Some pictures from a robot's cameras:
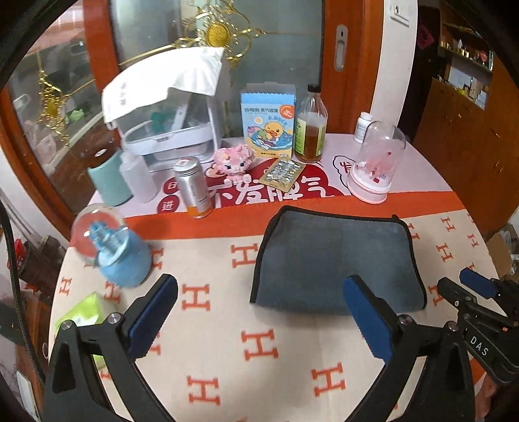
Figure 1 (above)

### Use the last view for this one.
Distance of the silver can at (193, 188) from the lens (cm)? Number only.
32.8

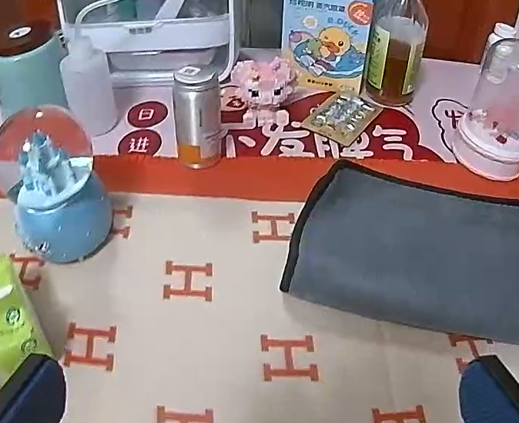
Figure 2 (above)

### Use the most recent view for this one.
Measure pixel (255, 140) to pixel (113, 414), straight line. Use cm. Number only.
36.8

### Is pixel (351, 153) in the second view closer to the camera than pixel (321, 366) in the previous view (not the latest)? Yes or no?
no

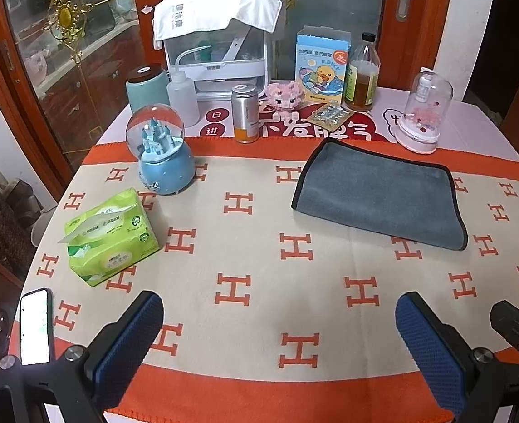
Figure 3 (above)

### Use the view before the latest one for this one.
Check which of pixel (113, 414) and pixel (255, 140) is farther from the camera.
pixel (255, 140)

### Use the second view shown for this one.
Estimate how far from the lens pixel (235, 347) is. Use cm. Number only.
39.3

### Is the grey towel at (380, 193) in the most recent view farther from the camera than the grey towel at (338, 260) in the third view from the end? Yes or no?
yes

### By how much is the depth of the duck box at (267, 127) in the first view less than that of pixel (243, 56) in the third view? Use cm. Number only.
14.8

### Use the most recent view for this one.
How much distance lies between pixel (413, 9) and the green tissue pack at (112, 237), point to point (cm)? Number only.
89.0

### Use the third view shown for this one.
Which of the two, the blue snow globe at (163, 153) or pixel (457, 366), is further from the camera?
blue snow globe at (163, 153)

